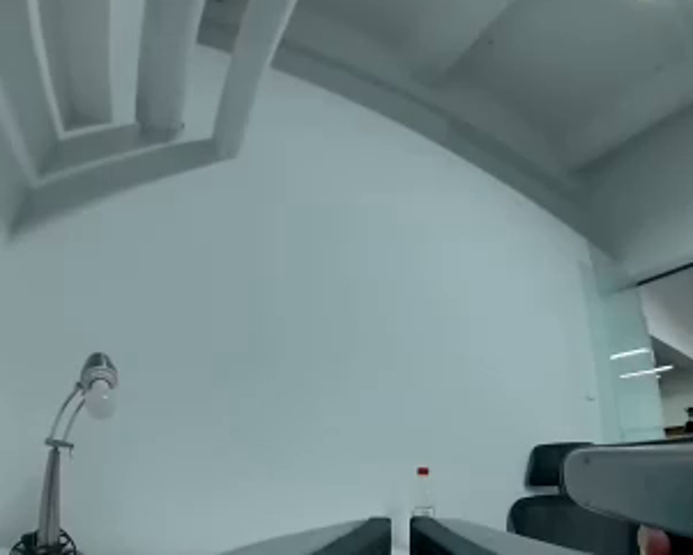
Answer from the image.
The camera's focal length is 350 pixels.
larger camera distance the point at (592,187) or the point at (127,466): The point at (592,187)
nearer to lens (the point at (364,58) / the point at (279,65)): The point at (279,65)
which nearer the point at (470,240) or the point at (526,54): The point at (470,240)
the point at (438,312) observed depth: 1.18 m
